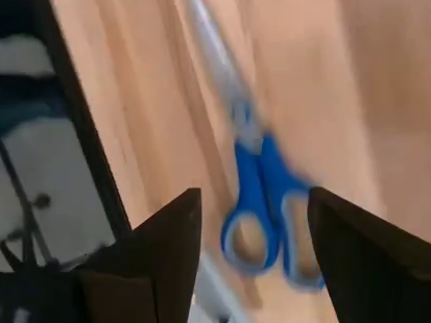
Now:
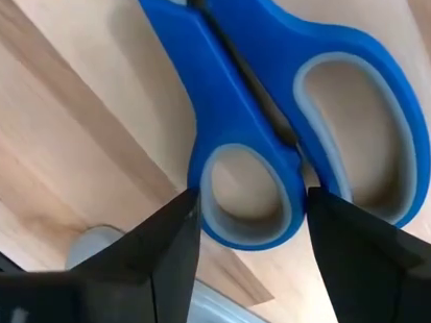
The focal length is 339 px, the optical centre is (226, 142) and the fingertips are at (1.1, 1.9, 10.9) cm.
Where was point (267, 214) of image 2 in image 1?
[256, 255]
